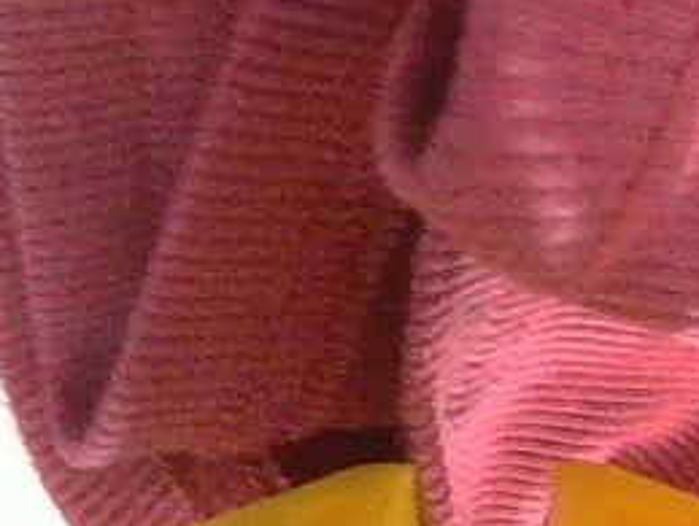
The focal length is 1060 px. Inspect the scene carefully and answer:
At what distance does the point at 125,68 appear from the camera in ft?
0.261

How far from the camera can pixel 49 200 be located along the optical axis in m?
0.085

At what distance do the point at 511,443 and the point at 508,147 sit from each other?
0.136 ft

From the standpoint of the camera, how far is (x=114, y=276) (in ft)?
0.295

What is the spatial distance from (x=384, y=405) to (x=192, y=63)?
0.037 m

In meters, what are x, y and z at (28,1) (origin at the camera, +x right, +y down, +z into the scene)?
(-0.022, -0.018, 0.075)

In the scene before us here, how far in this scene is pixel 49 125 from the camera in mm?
81

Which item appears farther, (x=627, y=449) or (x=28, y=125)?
(x=627, y=449)

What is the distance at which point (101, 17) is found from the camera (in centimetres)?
7.7

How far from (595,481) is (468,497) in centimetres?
1.9

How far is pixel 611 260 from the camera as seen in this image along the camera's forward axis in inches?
2.88

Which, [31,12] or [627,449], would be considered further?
[627,449]

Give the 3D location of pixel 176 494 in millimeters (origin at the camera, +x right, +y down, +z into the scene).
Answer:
(-15, 21, 102)

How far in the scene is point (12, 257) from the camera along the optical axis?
90 mm

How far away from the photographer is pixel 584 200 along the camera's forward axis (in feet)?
0.230

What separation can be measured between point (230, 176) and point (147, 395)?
0.82 inches

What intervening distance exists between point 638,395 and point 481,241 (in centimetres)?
3.7

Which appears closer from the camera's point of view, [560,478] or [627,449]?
[560,478]

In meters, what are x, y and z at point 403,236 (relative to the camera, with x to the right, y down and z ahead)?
(0.004, -0.002, 0.088)

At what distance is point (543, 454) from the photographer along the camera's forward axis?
10.3 cm
